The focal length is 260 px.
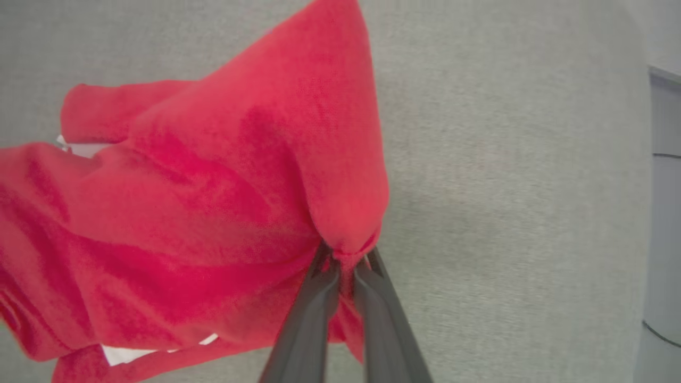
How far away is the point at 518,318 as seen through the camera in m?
0.175

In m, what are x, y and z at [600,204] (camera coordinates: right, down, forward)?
(0.200, 0.009, 0.194)

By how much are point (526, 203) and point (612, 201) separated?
7.4 cm

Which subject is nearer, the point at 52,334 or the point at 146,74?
the point at 52,334

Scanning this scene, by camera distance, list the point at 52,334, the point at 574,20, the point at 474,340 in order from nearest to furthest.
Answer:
the point at 52,334 < the point at 474,340 < the point at 574,20

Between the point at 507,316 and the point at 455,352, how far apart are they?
0.143ft

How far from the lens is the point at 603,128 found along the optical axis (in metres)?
0.209

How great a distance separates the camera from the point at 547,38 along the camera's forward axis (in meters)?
0.223

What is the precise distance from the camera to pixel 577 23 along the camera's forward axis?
9.10 inches

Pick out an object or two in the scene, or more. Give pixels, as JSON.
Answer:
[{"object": "red garment", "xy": [213, 186]}]

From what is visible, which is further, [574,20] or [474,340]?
[574,20]

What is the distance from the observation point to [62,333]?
0.437 ft

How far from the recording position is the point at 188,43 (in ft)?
0.620

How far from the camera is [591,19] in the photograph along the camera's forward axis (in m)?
0.234

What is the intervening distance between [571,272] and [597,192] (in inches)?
2.65

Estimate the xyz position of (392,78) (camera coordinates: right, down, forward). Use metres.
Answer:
(0.040, -0.085, 0.197)

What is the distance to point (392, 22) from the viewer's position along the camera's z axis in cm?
20.8
